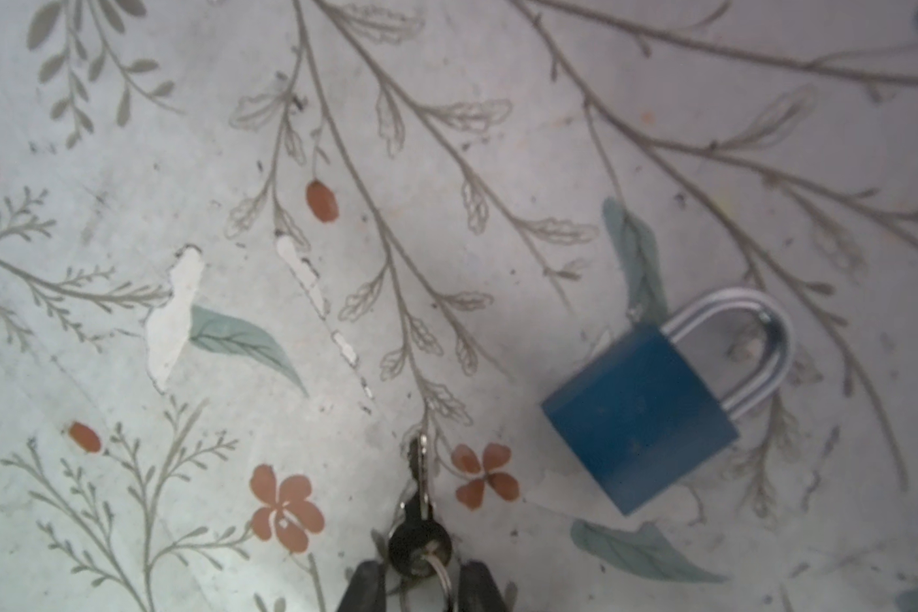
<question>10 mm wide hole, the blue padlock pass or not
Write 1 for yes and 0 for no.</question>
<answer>0</answer>
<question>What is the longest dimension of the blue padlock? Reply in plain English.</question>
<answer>Roughly 45 mm.</answer>
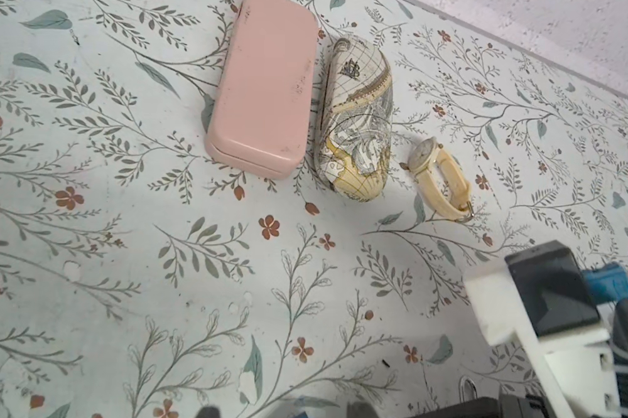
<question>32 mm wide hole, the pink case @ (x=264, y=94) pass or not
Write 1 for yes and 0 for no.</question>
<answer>0</answer>
